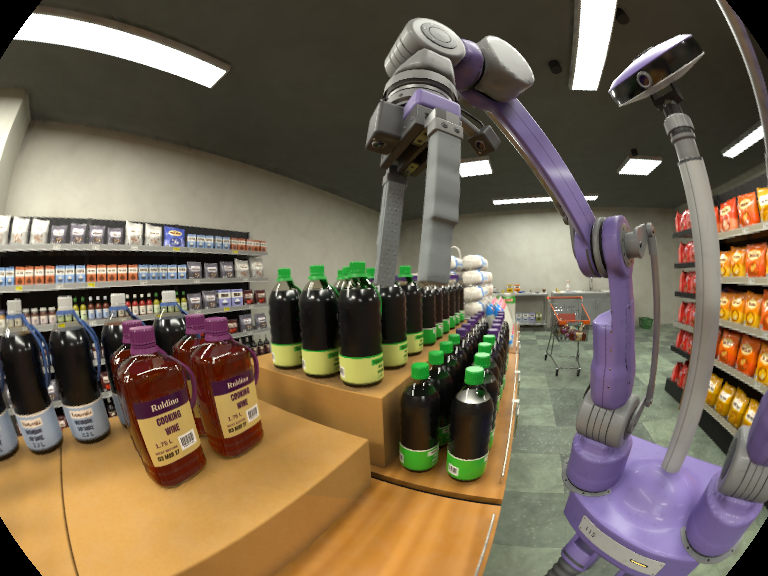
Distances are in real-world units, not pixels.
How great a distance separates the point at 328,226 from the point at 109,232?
3730mm

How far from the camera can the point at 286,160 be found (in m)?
3.28

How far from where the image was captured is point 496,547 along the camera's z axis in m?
0.78

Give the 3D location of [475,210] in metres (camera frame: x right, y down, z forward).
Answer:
(2.322, -1.967, 6.381)

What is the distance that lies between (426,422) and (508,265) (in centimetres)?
661.6

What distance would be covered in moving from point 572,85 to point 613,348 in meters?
2.51

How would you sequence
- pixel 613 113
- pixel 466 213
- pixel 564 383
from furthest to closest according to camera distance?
pixel 466 213 → pixel 564 383 → pixel 613 113

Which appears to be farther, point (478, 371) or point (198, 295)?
point (198, 295)

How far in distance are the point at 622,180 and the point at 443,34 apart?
5523 mm

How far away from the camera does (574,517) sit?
0.32 m

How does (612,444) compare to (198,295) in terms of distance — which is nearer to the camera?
(612,444)

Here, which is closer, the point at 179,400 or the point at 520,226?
the point at 179,400

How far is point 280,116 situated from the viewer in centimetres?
221.9

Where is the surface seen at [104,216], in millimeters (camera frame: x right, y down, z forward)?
(-2771, -709, 1563)

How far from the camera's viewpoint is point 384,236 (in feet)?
0.79

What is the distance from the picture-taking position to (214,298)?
2.44 meters

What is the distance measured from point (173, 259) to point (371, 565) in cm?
315.7

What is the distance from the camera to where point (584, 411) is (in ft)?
1.27

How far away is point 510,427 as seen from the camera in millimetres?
617

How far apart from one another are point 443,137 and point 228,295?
3.00 m

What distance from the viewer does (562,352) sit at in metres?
3.75

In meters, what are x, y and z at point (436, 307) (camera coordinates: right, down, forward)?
(0.206, 0.076, 1.041)

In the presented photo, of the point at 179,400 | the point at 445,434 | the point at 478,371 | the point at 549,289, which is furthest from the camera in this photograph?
the point at 549,289
